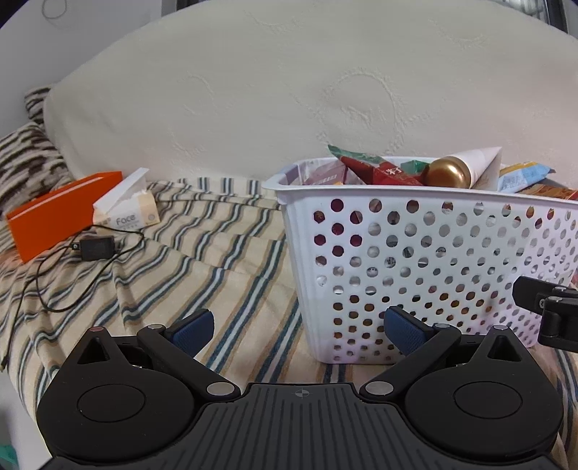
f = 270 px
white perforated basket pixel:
415,260
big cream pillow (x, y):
289,90
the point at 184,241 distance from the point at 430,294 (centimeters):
38.6
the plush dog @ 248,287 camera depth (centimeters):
no plush dog in this image
